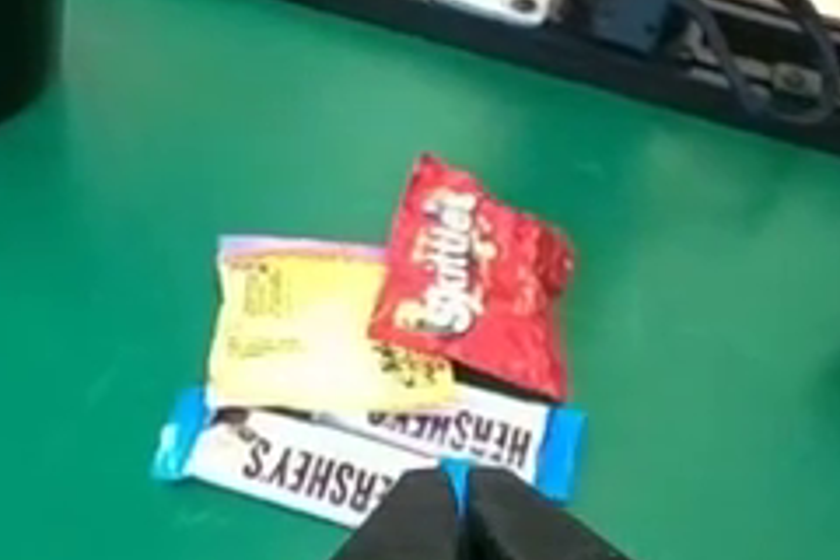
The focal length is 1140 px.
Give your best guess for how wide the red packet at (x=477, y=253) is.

~6.0 cm

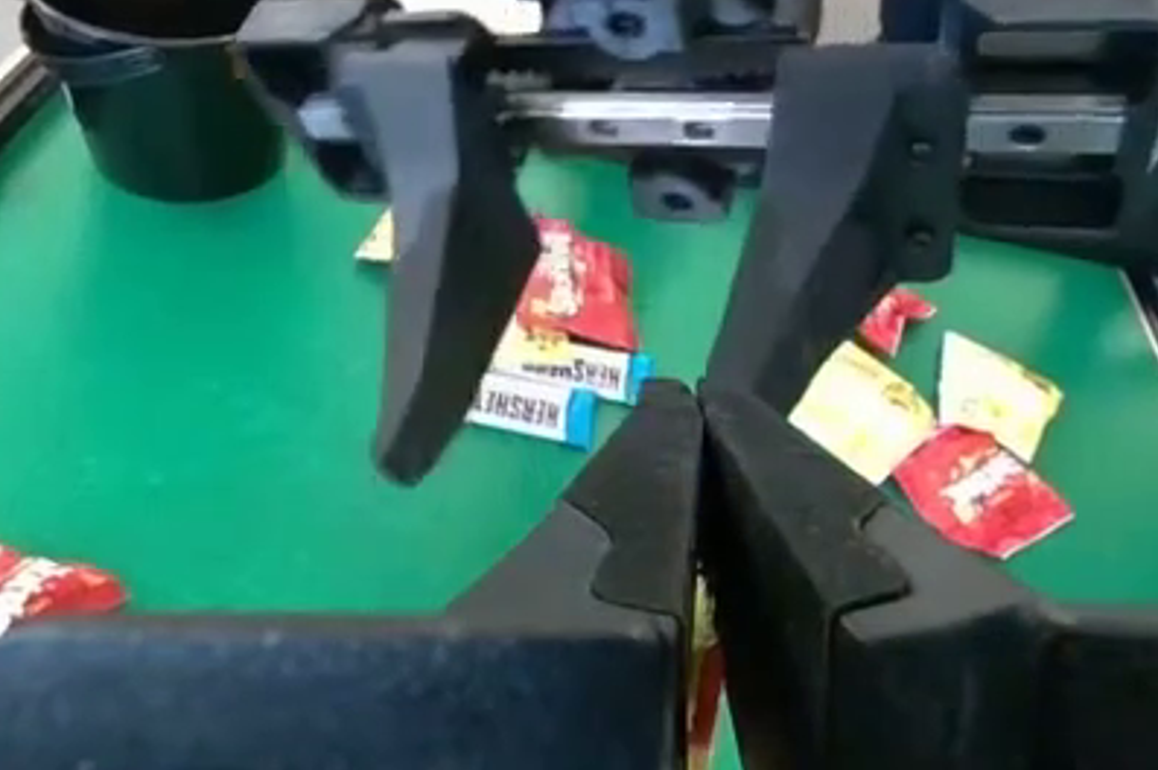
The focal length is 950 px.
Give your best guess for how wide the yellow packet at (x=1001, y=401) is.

~6.2 cm

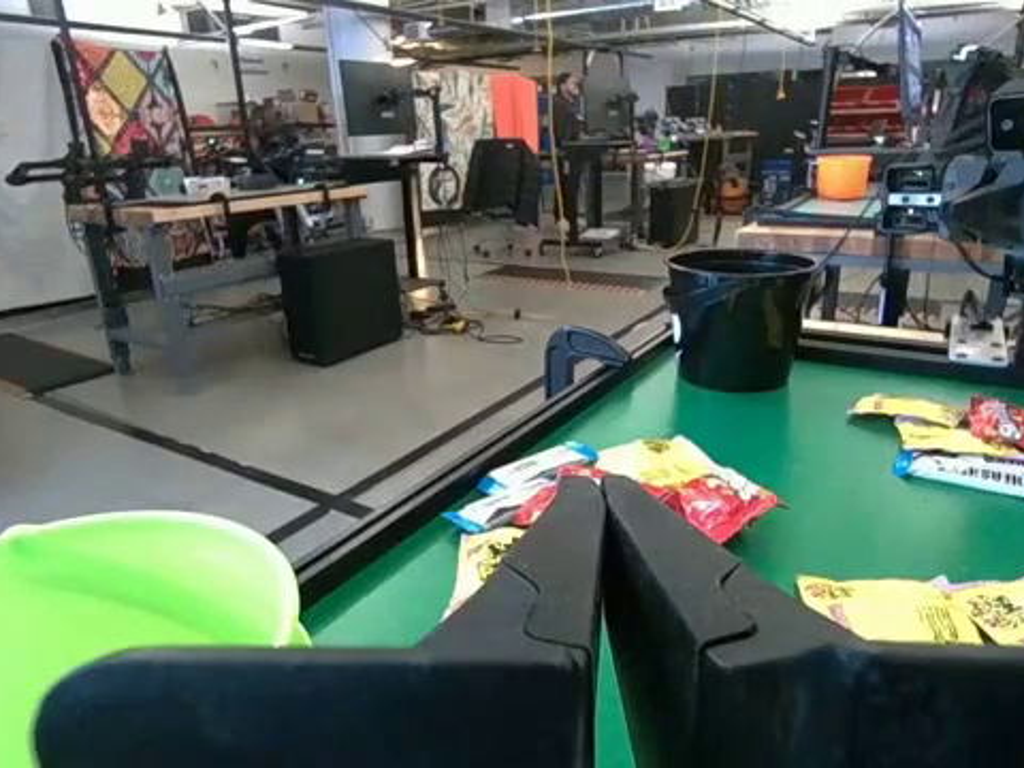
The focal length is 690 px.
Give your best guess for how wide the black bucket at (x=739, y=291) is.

~11.8 cm

